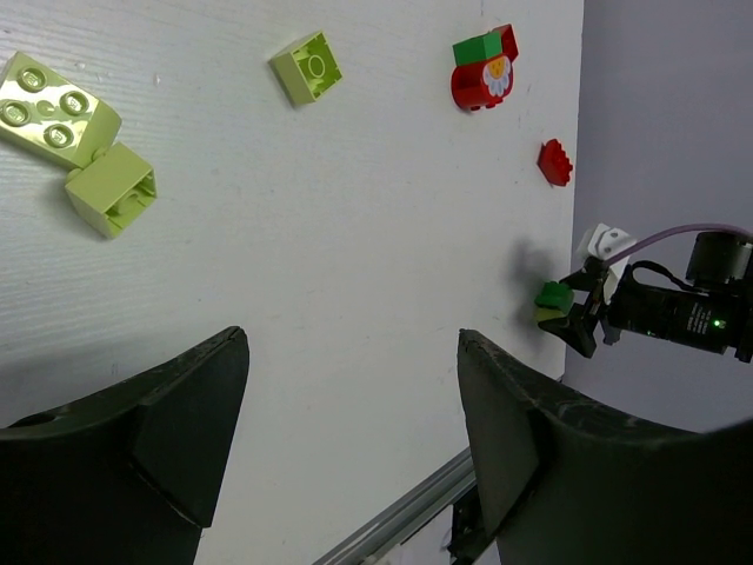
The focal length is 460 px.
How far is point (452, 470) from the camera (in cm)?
51.5
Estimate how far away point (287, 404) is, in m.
0.329
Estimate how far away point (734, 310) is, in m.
0.438
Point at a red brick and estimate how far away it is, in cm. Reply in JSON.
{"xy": [554, 161], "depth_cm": 57.7}
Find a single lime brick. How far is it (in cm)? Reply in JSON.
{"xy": [308, 67], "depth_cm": 28.2}
